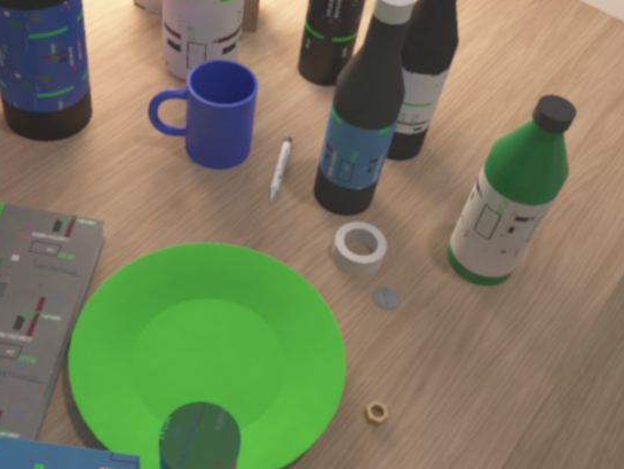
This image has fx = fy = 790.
Q: Which is nearest the camera out of the spot at pixel 1,111 and the bottle at 512,195?
A: the bottle at 512,195
Q: Which is nearest the camera out of the spot at pixel 183,22 and the spot at pixel 47,358?
A: the spot at pixel 47,358
Q: Which is nearest the camera out of the spot at pixel 522,248 and the spot at pixel 613,310?
A: the spot at pixel 522,248
Q: Which is nearest the camera out of the spot at pixel 111,275 and the spot at pixel 219,83?
A: the spot at pixel 111,275
Q: How far is the spot at pixel 219,83 away from the spot at pixel 522,248?
A: 13.0 inches
